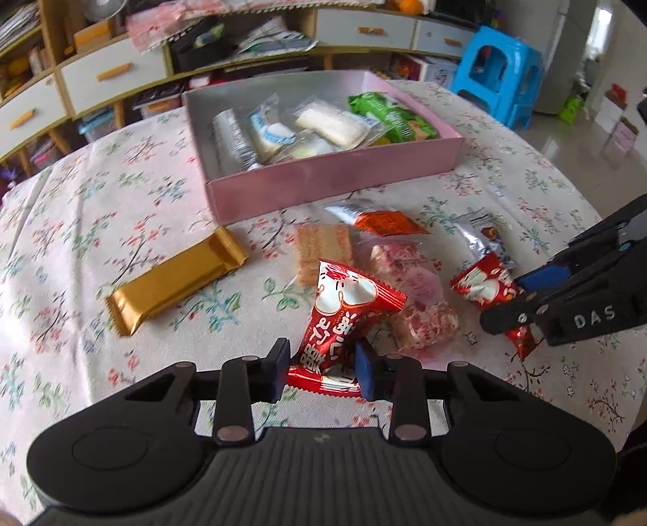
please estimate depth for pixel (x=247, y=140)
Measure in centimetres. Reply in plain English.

From where the picture was taken, pixel (x=247, y=140) is about 23.8 cm away.

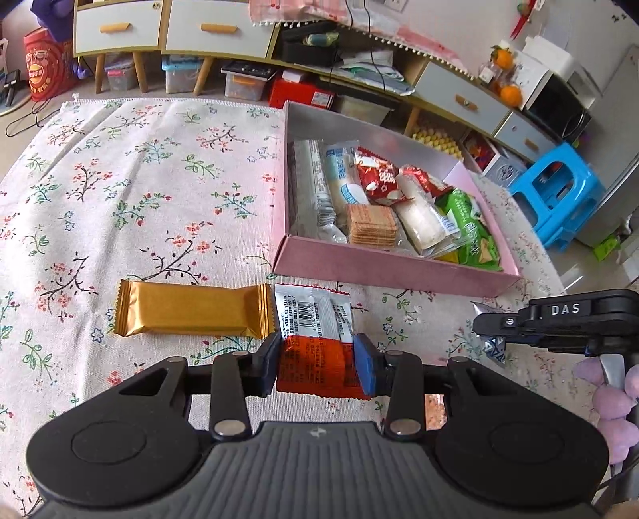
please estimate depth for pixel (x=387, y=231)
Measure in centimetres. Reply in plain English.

From where the picture was taken, pixel (x=387, y=231) is about 21.4 cm away.

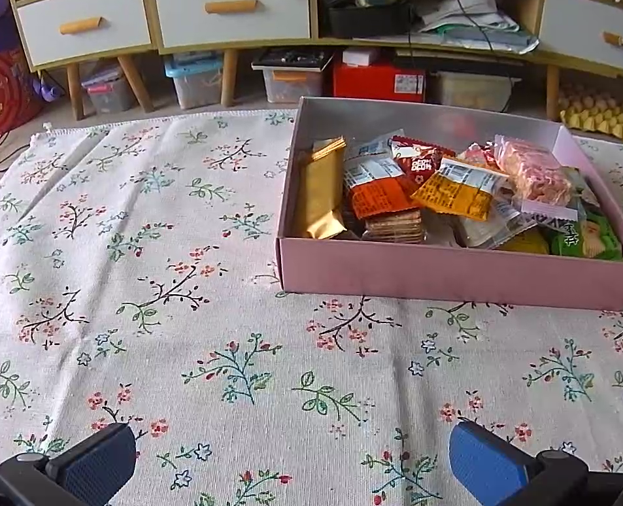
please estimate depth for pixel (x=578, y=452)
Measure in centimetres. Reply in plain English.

From where the picture was taken, pixel (x=578, y=452) is about 22.3 cm away.

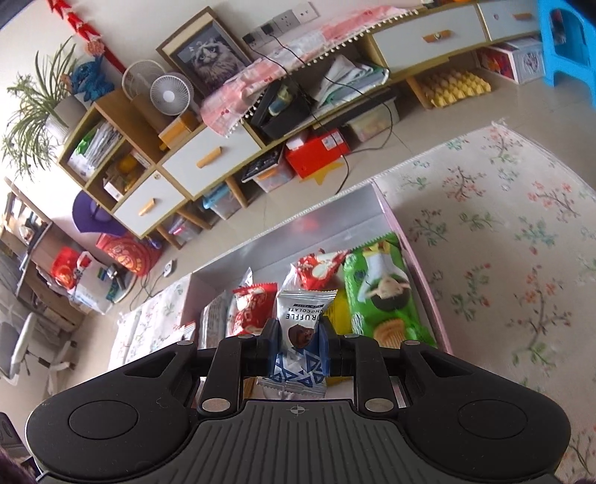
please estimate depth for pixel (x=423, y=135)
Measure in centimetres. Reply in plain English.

From where the picture was taken, pixel (x=423, y=135) is about 82.9 cm away.

